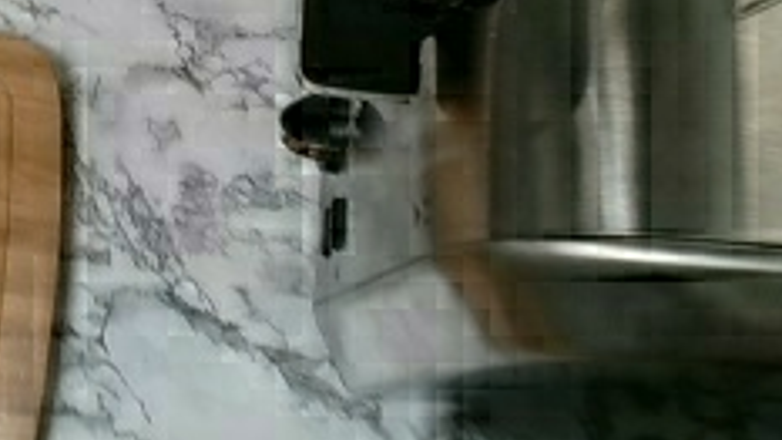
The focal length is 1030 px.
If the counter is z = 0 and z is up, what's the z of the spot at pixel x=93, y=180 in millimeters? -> 0
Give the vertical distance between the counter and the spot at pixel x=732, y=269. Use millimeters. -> 183
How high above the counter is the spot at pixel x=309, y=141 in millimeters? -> 62
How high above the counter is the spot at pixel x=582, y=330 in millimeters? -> 167
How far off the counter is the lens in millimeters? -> 361
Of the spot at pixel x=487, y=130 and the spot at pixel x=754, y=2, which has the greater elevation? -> spot at pixel x=754, y=2
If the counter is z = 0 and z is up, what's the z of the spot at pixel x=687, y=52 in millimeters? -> 185
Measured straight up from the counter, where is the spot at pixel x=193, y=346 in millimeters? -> 0
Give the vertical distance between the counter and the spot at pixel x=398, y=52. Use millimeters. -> 152
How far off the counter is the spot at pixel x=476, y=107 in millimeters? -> 161
